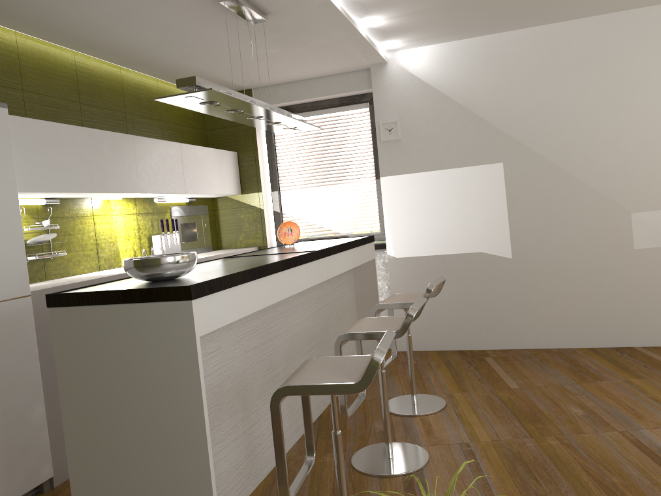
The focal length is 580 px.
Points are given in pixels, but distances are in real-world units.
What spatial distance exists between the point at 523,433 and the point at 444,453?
1.70 ft

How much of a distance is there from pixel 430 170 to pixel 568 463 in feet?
9.68

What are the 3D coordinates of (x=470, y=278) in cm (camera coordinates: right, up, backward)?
(125, -27, -520)

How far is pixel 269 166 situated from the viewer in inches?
235

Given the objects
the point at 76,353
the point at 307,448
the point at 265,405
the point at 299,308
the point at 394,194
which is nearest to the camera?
the point at 76,353

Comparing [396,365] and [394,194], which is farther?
[394,194]

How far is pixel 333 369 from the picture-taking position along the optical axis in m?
2.26

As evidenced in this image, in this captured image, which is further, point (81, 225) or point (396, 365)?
point (396, 365)

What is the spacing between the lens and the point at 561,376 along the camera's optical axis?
13.9 feet

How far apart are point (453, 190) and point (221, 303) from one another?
3.33 m

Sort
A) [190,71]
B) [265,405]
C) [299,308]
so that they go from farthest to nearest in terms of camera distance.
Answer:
1. [190,71]
2. [299,308]
3. [265,405]

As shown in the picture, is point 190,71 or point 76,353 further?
point 190,71

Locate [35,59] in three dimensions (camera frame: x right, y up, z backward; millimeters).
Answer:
(-1968, 1260, -3860)

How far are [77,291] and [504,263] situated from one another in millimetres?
3755

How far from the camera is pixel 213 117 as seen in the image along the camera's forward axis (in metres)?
5.94

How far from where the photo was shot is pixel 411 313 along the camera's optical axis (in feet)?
9.26

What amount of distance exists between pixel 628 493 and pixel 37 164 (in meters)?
3.51

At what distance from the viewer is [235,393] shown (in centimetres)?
280

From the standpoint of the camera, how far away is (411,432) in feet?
11.4

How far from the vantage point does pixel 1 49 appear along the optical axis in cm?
360

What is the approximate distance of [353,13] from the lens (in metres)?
4.12

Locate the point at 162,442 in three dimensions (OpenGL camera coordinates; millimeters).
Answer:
(-640, -740, -2200)

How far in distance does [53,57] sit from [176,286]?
270 centimetres
